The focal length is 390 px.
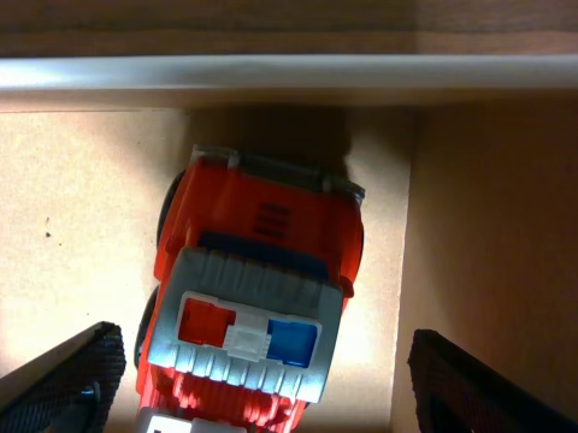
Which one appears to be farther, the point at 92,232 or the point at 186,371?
the point at 92,232

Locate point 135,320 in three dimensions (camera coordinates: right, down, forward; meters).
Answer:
(-0.064, 0.044, 0.160)

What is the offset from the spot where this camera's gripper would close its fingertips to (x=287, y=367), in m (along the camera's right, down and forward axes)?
(0.006, -0.001, -0.009)

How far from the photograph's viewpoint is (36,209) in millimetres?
148

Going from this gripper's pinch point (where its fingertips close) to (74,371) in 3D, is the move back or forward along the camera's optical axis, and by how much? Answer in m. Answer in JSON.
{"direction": "back", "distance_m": 0.022}

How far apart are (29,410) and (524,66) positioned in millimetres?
102

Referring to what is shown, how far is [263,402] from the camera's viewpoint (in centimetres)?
9.2

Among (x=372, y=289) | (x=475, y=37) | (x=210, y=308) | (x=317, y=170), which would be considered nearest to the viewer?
(x=210, y=308)

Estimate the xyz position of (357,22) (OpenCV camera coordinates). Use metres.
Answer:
(0.023, -0.067, 0.136)

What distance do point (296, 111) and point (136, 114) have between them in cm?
5.9

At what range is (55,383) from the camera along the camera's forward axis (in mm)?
67

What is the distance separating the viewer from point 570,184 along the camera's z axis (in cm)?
8.1

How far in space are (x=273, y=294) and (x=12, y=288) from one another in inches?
5.27

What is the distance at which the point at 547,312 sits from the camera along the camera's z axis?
0.087 meters

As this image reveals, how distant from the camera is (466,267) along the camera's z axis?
0.116 meters

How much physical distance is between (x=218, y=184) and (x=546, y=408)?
0.081m

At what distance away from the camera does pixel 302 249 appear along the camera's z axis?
0.315 ft

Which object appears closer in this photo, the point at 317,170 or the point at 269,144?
the point at 317,170

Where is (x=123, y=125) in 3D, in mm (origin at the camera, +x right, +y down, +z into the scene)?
(-62, -34, 141)

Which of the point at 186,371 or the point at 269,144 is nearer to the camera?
the point at 186,371

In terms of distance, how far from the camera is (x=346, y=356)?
0.166 metres

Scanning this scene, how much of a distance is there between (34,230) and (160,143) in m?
0.064

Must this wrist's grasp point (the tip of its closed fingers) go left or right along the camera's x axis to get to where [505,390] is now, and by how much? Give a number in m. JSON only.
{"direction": "right", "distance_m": 0.043}

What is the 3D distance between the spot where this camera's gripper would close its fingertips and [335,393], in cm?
9.1

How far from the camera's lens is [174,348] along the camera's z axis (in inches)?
3.29

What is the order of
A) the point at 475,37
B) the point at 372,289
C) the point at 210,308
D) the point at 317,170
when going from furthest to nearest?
the point at 372,289 → the point at 475,37 → the point at 317,170 → the point at 210,308

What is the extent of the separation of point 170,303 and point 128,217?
79 millimetres
